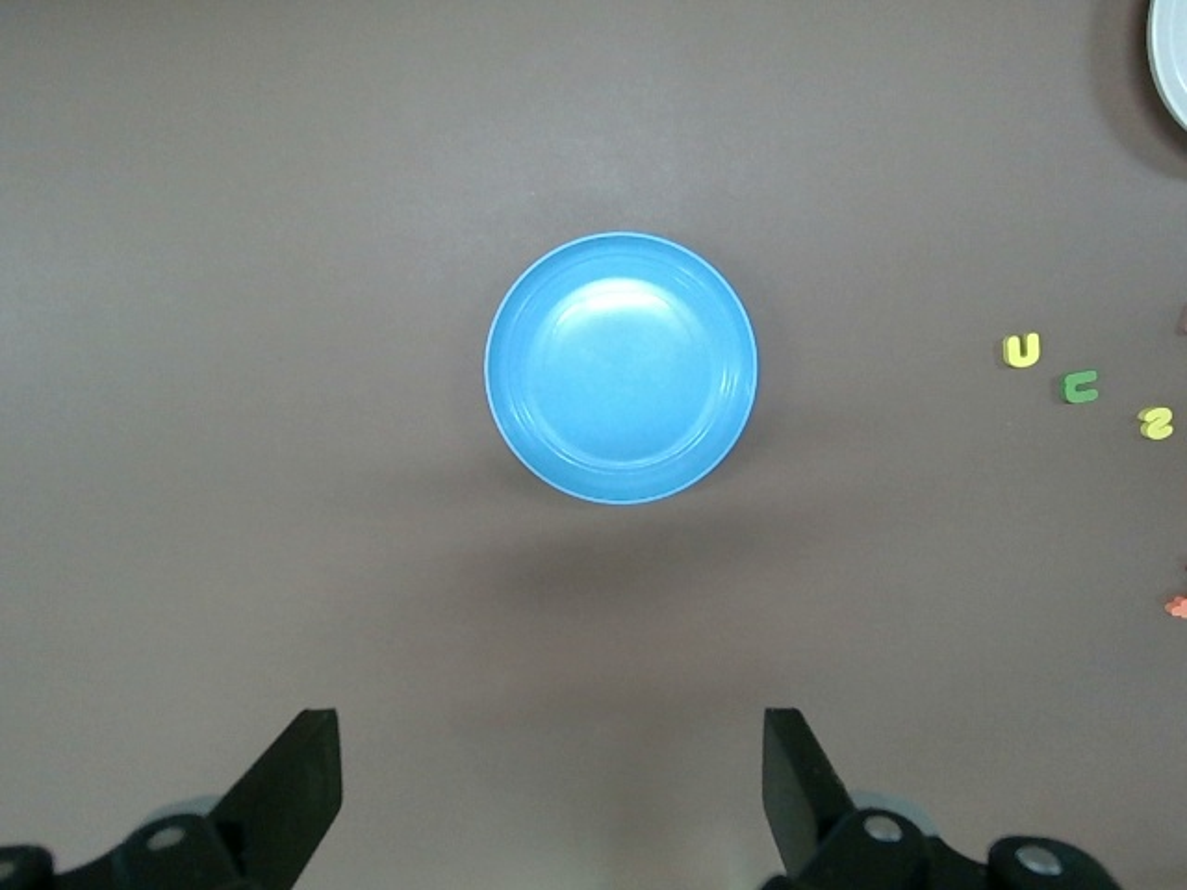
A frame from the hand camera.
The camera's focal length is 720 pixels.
Operator: Judging by the image, how wide do you think the blue plate is in millimeters?
Robot: 195
Operator: depth of the blue plate
Measure in millimeters.
Robot: 536
